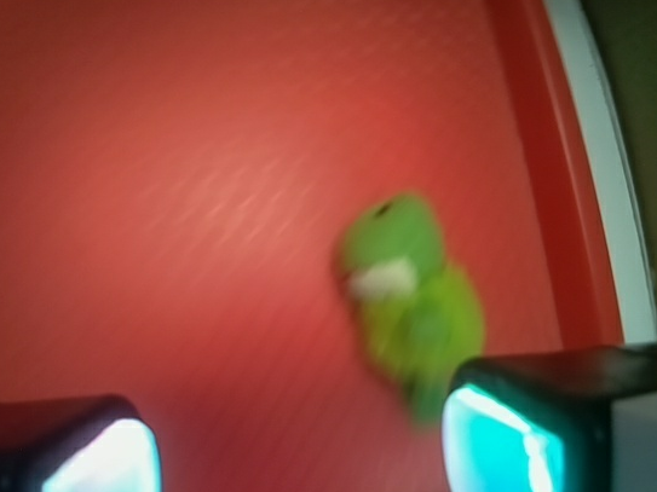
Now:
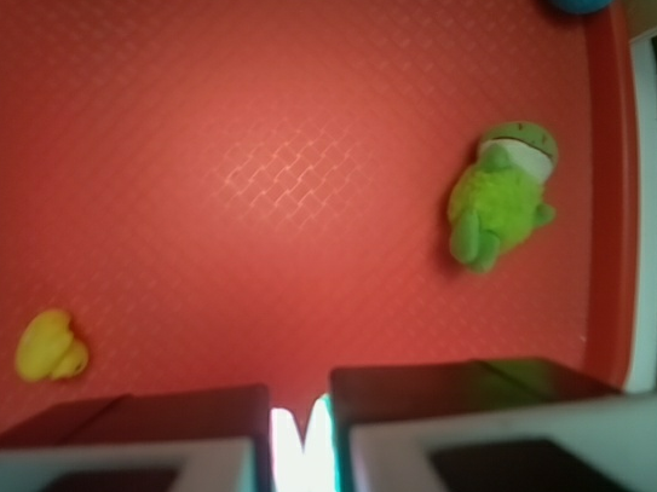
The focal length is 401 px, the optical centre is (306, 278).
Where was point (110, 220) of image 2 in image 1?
out of view
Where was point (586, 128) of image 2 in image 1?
[505, 95]
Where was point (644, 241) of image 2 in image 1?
[611, 218]
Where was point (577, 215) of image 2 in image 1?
[519, 206]
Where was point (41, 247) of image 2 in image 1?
out of view
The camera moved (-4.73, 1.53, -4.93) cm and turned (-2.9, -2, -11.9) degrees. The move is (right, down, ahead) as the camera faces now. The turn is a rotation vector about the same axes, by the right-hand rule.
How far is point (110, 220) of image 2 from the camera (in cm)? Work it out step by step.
In image 1: out of view, so can't triangulate
Depth ≈ 19.5 cm
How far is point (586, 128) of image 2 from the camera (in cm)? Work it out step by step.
In image 1: (505, 95)
Lens distortion: too large to triangulate
Depth ≈ 20.5 cm
